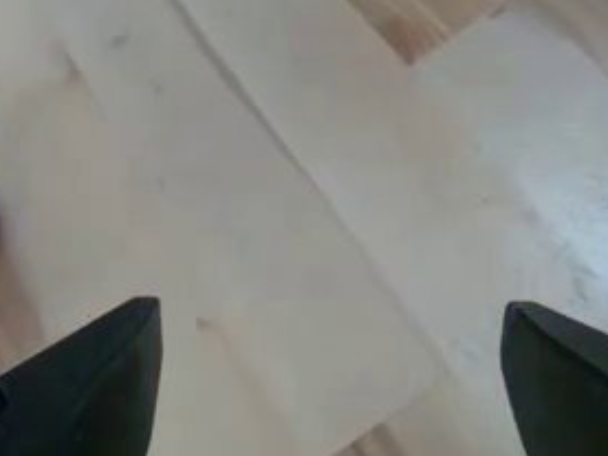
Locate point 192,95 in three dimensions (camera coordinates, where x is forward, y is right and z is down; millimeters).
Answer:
(235, -37, -44)

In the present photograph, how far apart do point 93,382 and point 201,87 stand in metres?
0.172

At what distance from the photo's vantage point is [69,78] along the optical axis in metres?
0.252

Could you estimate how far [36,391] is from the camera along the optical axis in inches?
2.83

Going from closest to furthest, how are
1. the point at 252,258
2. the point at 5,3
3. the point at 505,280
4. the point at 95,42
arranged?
the point at 505,280
the point at 252,258
the point at 95,42
the point at 5,3

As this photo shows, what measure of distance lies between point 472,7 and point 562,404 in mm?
157

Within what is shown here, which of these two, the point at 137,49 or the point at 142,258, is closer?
the point at 142,258

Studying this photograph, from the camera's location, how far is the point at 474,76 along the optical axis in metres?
0.210

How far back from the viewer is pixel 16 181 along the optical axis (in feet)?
0.796

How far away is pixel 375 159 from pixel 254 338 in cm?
6.2

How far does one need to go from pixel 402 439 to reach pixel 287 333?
41 mm

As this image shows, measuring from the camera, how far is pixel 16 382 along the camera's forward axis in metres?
0.074

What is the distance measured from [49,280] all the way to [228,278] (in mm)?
61

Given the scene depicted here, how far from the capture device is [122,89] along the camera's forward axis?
24.4 cm

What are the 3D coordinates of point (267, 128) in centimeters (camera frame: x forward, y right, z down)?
(22.3, -1.2, -3.1)

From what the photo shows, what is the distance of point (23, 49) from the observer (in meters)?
0.264

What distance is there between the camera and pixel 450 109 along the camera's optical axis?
0.209 meters

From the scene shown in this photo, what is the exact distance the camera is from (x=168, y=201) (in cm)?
22.3

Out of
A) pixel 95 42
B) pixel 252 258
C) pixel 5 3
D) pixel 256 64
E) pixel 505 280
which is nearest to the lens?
pixel 505 280

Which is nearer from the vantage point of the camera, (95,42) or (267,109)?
(267,109)

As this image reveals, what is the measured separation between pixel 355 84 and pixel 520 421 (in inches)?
5.45

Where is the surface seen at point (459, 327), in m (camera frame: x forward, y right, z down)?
(0.187, 0.040, 0.025)

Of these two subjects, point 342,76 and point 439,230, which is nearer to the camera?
point 439,230
